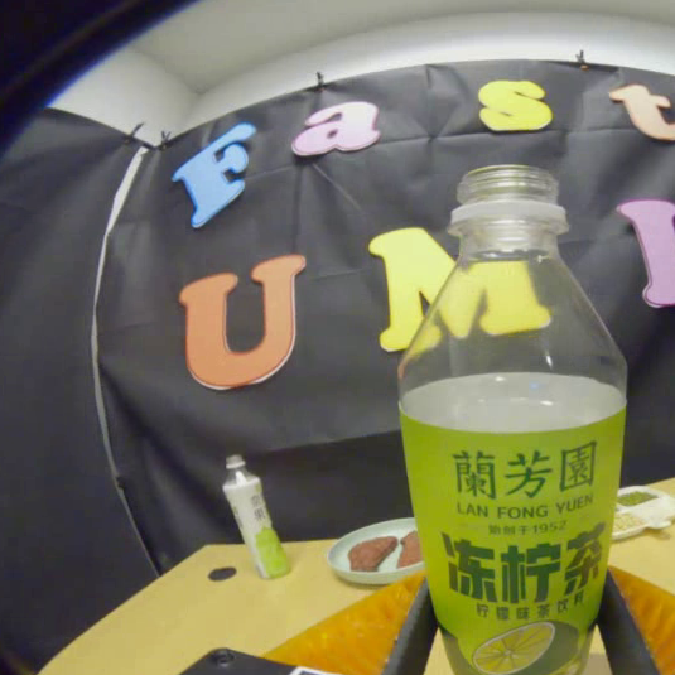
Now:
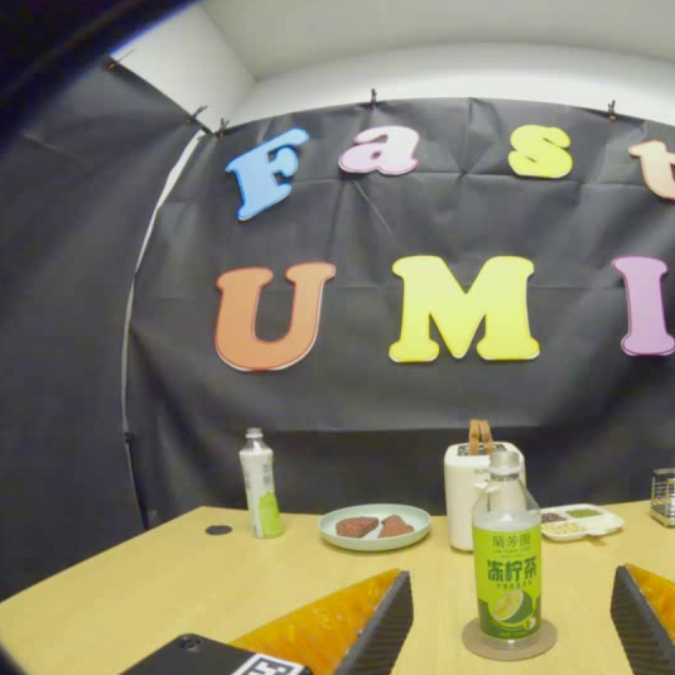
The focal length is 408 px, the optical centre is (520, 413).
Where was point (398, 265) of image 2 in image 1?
[375, 244]
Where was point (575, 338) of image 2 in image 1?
[590, 297]
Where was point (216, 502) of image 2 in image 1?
[224, 538]
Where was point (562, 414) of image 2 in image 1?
hidden
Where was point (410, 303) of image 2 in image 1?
[395, 283]
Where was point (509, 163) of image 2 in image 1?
[481, 120]
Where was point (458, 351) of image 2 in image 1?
[459, 330]
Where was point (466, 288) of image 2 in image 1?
[455, 257]
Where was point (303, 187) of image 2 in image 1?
[257, 180]
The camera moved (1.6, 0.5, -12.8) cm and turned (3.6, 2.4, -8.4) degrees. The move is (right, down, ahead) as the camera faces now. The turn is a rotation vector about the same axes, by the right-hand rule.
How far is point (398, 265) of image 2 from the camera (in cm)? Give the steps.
Match in image 1: (375, 244)
Lens distortion: too large to triangulate
Depth ≈ 83.2 cm
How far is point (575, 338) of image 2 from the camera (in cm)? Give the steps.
Match in image 1: (590, 297)
Lens distortion: too large to triangulate
Depth ≈ 90.3 cm
